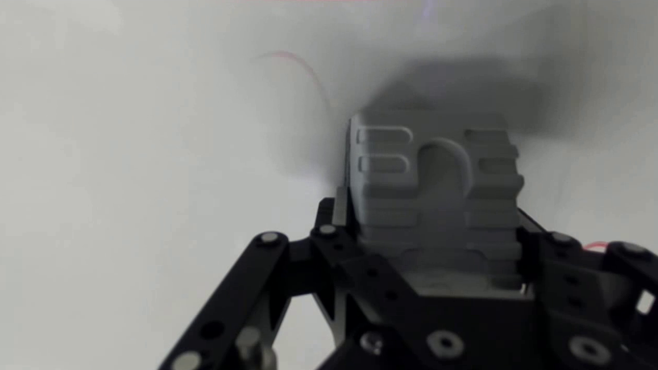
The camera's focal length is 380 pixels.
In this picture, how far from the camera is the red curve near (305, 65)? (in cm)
about 16.1 centimeters
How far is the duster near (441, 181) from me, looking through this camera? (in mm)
about 134 millimeters
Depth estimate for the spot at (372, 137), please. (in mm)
about 136 millimeters
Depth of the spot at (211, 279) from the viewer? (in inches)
about 7.4 inches
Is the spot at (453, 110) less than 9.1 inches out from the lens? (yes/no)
yes
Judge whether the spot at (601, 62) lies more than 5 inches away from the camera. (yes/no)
yes
